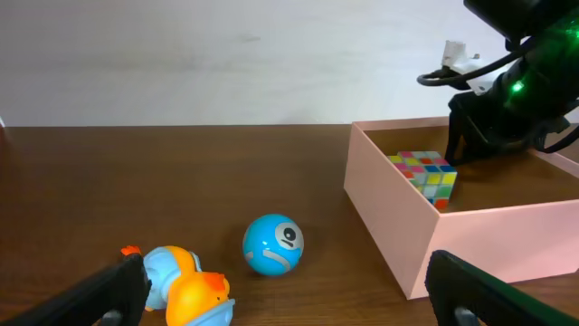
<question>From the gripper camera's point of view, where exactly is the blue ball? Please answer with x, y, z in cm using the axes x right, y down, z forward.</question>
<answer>[-1.5, 6.6, 26.0]</answer>
